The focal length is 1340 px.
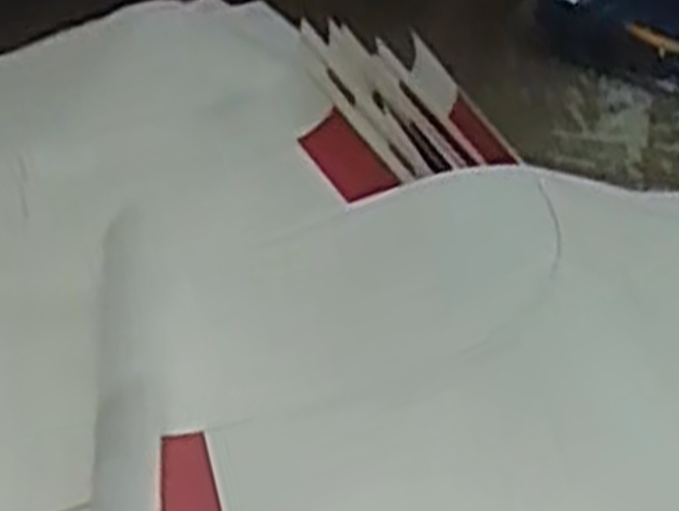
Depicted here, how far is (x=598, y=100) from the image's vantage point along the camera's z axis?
111.9 cm

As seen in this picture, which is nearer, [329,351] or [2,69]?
[329,351]

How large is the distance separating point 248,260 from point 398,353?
0.13 metres

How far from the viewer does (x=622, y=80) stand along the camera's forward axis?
3.697 feet

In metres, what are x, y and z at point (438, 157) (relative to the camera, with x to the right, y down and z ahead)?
(0.071, -0.070, 0.959)

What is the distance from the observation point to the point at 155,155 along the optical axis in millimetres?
991

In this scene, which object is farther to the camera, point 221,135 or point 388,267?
point 221,135

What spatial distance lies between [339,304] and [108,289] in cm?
14.5

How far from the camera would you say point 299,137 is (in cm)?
102.1

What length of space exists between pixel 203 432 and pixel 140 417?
38 mm

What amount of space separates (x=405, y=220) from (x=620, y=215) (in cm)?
14.0

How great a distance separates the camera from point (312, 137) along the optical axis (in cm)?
101.0

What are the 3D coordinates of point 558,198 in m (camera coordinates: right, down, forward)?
(0.139, -0.037, 0.843)

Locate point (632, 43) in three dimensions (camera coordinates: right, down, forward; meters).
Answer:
(0.252, -0.183, 1.137)

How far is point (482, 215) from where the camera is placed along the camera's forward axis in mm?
844

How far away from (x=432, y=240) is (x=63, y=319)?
0.24m

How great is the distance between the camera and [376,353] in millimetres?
822

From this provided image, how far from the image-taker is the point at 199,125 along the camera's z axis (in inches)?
39.54

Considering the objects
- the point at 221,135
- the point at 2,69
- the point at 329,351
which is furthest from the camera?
the point at 2,69

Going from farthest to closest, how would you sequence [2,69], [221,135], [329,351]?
[2,69]
[221,135]
[329,351]

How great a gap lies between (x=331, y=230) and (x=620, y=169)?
0.27 m

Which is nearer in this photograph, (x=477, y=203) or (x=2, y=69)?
(x=477, y=203)

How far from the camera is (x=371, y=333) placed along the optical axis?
83.5cm
